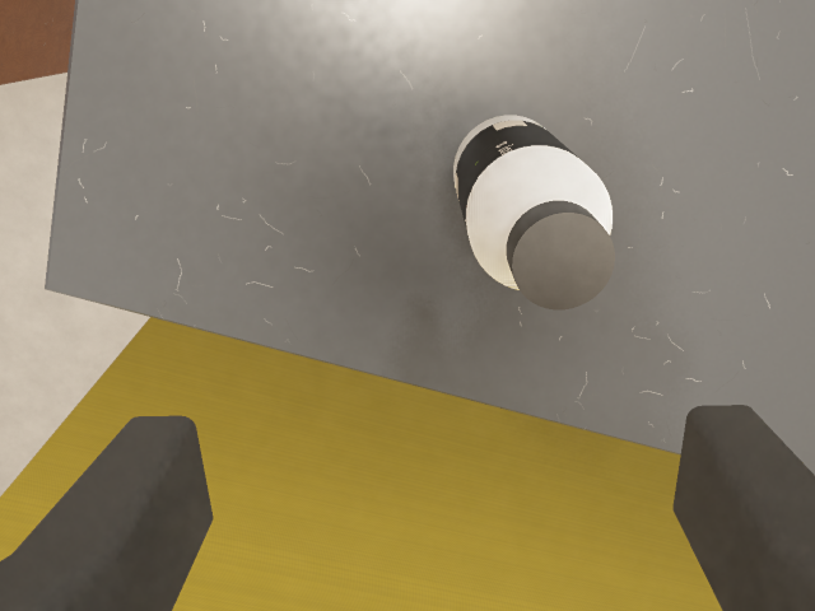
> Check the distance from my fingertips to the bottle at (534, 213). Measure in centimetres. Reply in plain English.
My estimate: 11.2 cm.
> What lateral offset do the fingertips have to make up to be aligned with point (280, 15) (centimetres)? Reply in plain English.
Approximately 6.3 cm to the left.
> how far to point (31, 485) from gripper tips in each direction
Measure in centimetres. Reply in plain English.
To get to point (31, 485): 22.8 cm to the left, 17.8 cm down and 22.5 cm forward.
